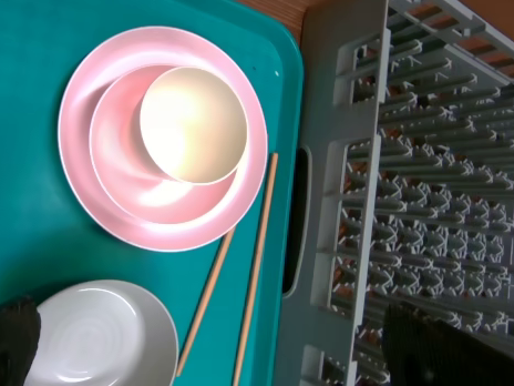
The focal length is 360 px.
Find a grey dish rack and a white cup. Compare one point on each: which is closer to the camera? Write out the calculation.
Grey dish rack: pixel (431, 132), depth ≈ 42.6 cm
White cup: pixel (193, 114), depth ≈ 24.0 cm
Depths: 24.0 < 42.6
Closer: white cup
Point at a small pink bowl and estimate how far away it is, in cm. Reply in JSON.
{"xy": [163, 201], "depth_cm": 30.2}
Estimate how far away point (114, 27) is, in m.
0.297
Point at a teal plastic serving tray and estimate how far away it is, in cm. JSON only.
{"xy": [20, 245], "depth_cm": 26.3}
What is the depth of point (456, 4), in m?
0.369
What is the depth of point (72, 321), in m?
0.272
